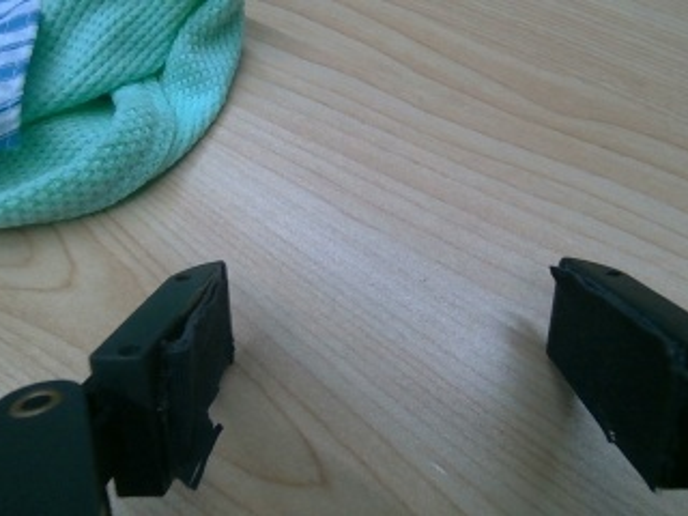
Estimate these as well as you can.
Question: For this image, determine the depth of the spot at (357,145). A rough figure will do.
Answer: About 13cm from the camera.

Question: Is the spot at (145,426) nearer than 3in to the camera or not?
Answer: yep

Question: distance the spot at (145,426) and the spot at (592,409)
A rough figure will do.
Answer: It comes to 7cm.

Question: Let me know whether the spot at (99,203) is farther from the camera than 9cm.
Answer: yep

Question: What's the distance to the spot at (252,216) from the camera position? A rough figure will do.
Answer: Somewhere near 12cm.

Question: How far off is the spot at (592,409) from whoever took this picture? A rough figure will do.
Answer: It's roughly 8cm from the lens.

